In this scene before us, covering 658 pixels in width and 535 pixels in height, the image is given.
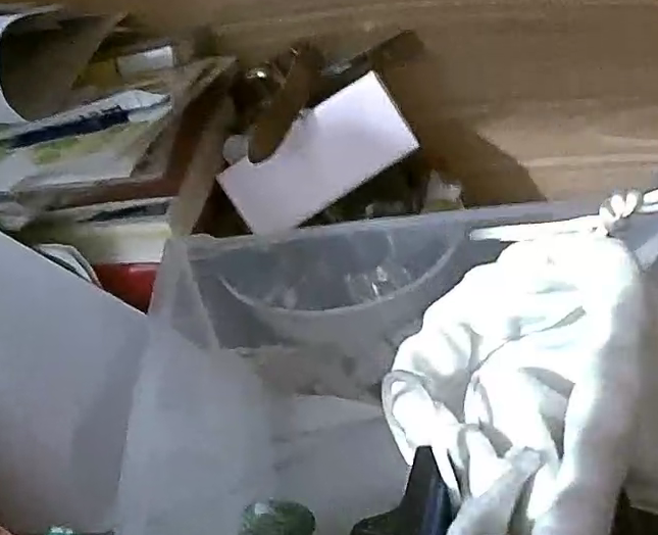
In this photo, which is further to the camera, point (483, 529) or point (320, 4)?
point (320, 4)

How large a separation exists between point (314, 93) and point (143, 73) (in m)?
0.069

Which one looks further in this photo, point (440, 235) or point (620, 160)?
point (620, 160)

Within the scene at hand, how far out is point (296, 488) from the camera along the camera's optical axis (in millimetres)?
207

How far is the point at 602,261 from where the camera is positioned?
0.103 m

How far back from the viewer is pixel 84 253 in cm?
21.0

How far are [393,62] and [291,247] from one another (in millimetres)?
129

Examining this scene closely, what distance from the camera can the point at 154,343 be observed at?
0.527 ft

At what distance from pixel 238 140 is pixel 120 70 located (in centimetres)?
5.7

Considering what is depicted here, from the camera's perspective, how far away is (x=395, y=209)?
26.3 centimetres

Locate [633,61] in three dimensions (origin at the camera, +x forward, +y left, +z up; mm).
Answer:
(272, -144, 105)

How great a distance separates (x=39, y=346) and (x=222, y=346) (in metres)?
0.070

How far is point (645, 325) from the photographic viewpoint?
0.312 feet

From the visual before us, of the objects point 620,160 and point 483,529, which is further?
point 620,160

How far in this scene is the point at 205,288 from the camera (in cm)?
20.8

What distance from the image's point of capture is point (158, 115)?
19.6 cm

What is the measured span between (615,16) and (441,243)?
158 millimetres

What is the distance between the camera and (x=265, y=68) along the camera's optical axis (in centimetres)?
28.0

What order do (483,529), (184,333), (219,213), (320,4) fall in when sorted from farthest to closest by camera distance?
(320,4) > (219,213) > (184,333) > (483,529)

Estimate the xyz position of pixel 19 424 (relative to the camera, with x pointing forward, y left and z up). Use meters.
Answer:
(0.189, 0.108, -0.048)

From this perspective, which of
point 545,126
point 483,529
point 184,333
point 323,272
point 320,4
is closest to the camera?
point 483,529

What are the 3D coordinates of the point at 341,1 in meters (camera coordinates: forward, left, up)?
(0.268, 0.000, 0.120)

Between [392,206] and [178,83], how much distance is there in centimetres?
10.4
